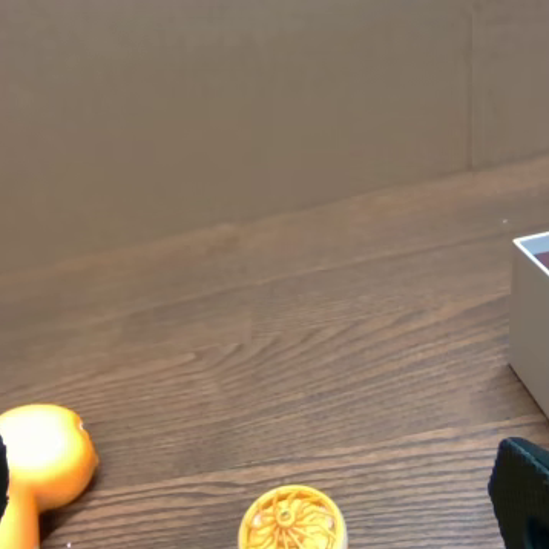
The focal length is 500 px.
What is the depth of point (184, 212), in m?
0.608
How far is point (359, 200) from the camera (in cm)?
58.5
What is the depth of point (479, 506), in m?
0.247
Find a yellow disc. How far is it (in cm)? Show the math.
Location: (293, 519)
Endpoints: (243, 518), (342, 518)
Span in the image = 342 − 243 = 99 px
True span ≈ 4.8 cm
Distance = focal length × true span / span in the image = 500 × 4.8 / 99 = 24.2 cm
